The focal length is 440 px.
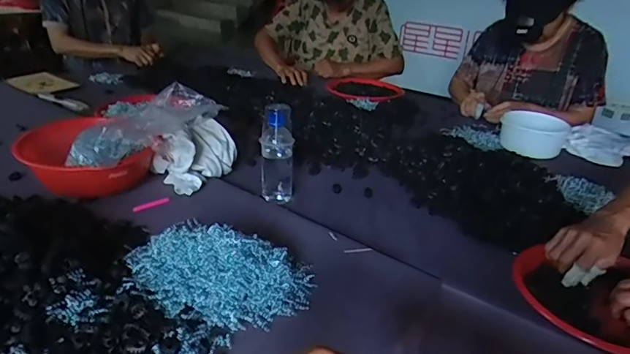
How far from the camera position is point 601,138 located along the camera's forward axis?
112.8cm

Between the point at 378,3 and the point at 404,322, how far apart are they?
1.453m

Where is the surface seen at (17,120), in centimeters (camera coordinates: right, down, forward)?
(-73.9, -14.1, 109.3)

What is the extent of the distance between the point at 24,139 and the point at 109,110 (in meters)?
0.377

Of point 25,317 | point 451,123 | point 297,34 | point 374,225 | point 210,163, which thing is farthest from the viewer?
point 297,34

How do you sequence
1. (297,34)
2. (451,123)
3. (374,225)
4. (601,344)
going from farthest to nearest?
1. (297,34)
2. (451,123)
3. (374,225)
4. (601,344)

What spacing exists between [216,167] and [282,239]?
27.7 cm

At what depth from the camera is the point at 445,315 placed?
656mm

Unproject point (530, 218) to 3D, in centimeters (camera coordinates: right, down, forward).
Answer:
(40.6, 7.8, 82.8)

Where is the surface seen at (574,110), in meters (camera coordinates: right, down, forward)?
(0.753, -0.194, 1.277)

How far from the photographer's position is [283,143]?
814 mm

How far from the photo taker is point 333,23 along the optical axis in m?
1.851

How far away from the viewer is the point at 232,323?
0.547 m

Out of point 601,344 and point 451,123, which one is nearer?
point 601,344

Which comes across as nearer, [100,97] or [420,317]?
[420,317]

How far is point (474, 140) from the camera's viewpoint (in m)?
1.154

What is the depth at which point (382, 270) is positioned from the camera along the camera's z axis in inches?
27.18

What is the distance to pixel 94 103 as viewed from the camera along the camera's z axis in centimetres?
141.9

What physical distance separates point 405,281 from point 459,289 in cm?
8.0

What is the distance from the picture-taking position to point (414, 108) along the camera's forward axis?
1.358 m

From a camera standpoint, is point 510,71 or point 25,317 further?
point 510,71

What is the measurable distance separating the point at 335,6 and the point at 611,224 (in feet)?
5.025

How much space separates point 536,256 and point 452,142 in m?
0.414
